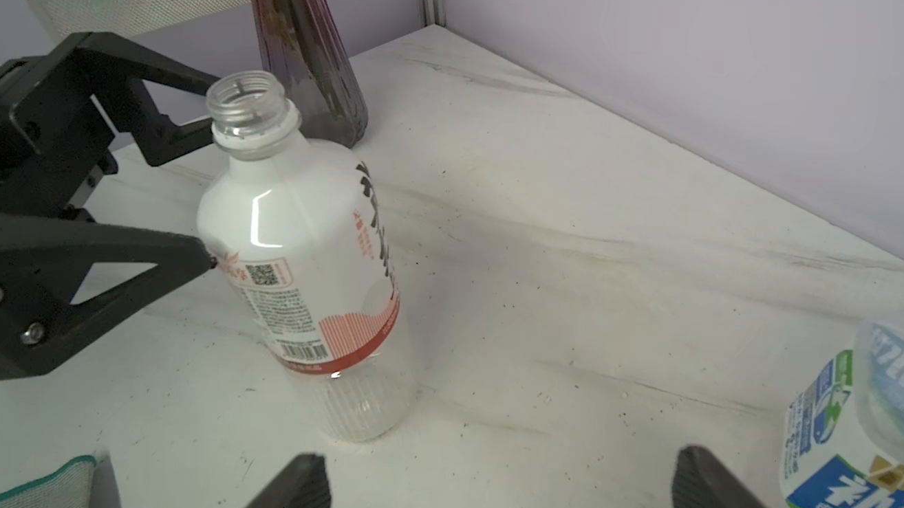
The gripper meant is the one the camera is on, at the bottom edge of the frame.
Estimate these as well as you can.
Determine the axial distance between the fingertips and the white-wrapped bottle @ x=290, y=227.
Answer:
~0.098 meters
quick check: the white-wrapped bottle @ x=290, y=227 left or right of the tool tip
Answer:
Left
